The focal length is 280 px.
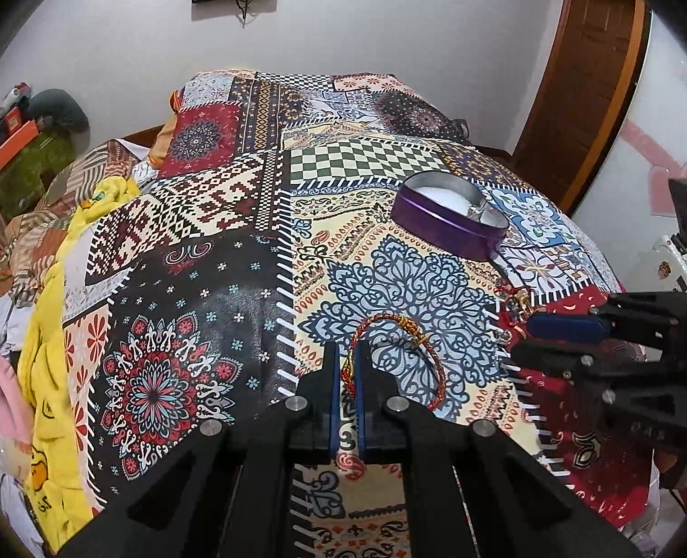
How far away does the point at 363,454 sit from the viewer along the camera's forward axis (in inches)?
2.68

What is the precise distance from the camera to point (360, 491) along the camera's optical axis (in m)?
0.107

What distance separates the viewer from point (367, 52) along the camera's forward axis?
112.3cm

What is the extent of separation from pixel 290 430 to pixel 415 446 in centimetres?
3.6

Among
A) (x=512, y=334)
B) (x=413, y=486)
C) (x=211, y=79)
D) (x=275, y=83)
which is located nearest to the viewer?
(x=413, y=486)

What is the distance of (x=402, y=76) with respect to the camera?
1283mm

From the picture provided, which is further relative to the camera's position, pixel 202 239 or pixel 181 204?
pixel 181 204

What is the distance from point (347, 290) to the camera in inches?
7.38

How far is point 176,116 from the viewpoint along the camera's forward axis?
50.2 cm

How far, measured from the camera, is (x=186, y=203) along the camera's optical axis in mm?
218

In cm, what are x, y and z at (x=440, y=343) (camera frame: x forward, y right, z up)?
(16.0, 5.9, -4.0)

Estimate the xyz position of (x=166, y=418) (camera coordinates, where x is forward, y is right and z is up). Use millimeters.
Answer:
(110, -93, -73)

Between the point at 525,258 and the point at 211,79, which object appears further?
the point at 211,79

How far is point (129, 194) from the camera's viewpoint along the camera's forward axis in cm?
41.1

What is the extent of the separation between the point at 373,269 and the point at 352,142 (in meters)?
0.201

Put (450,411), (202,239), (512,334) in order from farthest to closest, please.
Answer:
(202,239), (512,334), (450,411)

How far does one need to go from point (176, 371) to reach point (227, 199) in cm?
16.9

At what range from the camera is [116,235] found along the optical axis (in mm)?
218

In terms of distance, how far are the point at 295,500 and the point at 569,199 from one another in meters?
1.432

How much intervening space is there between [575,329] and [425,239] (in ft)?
0.444

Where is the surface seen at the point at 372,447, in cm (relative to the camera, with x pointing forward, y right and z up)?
(6.8, 0.8, -4.8)

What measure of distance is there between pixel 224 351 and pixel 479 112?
2.166 m

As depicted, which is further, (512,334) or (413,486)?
(512,334)
